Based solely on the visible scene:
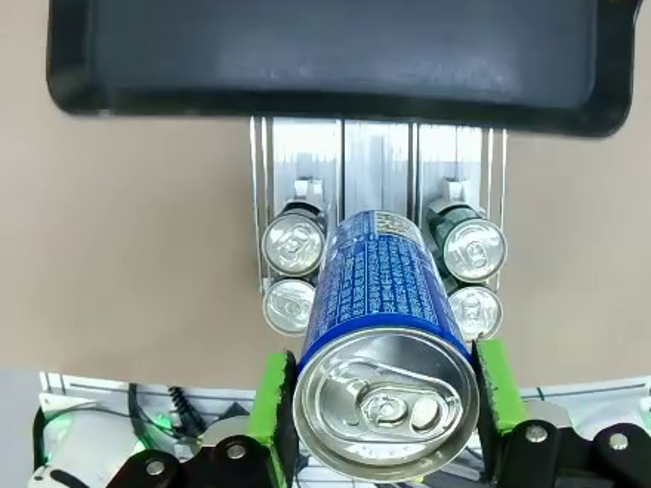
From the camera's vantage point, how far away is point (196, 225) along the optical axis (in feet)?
1.88

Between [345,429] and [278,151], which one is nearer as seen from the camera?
[345,429]

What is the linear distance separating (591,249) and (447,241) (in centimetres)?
24.2

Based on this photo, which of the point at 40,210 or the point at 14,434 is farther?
the point at 14,434

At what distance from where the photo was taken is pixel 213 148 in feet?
1.81

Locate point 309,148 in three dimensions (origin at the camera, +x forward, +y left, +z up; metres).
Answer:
(0.541, 0.016, 0.098)

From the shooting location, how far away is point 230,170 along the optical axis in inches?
21.92

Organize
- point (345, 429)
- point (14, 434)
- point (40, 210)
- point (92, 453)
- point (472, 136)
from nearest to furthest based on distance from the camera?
point (345, 429) → point (472, 136) → point (40, 210) → point (92, 453) → point (14, 434)

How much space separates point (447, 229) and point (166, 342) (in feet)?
1.20

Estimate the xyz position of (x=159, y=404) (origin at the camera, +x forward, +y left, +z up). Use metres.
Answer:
(0.785, 0.263, -0.250)

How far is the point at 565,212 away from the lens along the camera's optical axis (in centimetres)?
54.2

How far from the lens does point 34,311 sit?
612mm

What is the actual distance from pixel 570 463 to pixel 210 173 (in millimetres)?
502

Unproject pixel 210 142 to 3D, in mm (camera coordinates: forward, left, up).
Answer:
(551, 122, 107)

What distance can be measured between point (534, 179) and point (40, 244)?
57.8cm

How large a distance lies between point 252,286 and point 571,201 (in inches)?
14.35

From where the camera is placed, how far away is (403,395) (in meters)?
0.14

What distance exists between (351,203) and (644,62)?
14.50 inches

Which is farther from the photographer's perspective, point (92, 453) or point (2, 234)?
point (92, 453)

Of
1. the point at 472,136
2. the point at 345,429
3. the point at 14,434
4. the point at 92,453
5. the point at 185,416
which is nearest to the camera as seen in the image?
the point at 345,429

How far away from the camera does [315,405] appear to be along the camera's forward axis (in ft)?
0.47

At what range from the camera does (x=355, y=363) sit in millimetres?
143

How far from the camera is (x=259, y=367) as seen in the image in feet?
1.99
